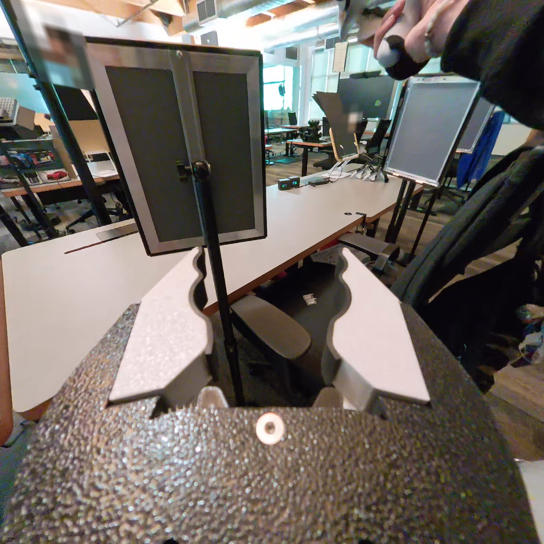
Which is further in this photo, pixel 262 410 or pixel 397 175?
pixel 397 175

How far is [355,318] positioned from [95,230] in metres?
1.15

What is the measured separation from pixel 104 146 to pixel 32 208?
0.69 meters

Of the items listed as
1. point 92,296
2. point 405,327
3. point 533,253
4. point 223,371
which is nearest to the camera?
point 405,327

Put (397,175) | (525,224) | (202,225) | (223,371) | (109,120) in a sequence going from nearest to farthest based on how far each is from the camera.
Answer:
(525,224), (109,120), (202,225), (397,175), (223,371)

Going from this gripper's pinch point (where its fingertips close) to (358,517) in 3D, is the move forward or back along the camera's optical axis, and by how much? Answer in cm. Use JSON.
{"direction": "back", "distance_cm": 11.4}

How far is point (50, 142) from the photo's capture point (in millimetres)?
1510

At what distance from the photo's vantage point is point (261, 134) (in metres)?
0.41

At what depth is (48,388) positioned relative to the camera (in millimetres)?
397

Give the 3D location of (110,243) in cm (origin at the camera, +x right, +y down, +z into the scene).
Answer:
(-59.8, -10.4, 84.3)

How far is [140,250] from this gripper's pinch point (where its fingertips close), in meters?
0.79

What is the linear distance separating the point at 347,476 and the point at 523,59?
325 mm

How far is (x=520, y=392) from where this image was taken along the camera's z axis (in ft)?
3.65

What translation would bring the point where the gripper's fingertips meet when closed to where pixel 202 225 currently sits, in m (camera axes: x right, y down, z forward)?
(-0.138, -0.078, 0.300)

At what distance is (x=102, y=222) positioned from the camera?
113.7cm

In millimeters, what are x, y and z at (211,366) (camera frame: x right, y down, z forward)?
(-19, 30, 72)

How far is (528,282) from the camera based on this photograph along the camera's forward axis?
0.30 meters

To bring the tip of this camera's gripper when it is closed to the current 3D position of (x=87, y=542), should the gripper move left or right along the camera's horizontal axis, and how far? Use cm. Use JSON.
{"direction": "left", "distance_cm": 2.9}

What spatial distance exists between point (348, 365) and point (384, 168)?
113.1 cm

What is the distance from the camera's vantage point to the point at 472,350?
33.6 cm

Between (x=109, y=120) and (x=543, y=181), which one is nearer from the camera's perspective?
(x=543, y=181)

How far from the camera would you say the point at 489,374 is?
0.46m

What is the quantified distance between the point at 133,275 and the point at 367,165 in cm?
166.5

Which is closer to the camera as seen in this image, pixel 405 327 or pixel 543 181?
pixel 405 327

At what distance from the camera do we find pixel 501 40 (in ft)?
0.66

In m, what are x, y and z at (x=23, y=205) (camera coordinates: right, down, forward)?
(-3.245, -0.866, 2.975)

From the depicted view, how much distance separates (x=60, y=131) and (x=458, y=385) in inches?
55.30
